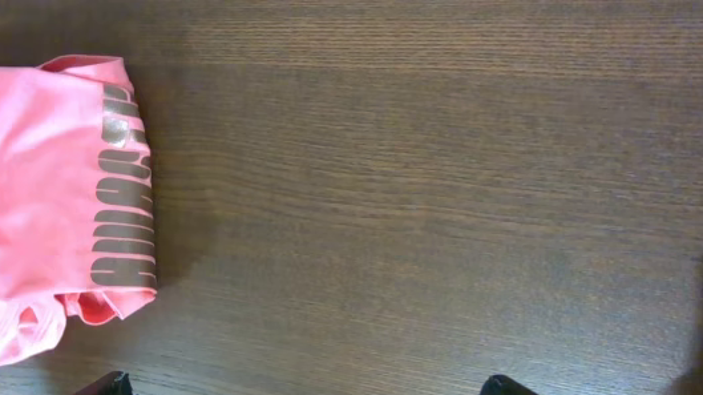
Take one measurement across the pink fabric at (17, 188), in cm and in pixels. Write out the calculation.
Real size ≈ 20.5 cm
Opposite edges: (12, 68), (26, 357)
Size in the image = sqrt((26 - 12)^2 + (357 - 68)^2) = 289 px
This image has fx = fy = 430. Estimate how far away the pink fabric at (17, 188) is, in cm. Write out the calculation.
Depth = focal length * real size / size in the image = 430 * 20.5 / 289 = 30.5 cm
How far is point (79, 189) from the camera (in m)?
0.29
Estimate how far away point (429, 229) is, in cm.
28.6
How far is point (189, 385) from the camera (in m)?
0.33
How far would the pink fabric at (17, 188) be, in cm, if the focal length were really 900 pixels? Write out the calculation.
Depth = focal length * real size / size in the image = 900 * 20.5 / 289 = 63.8 cm
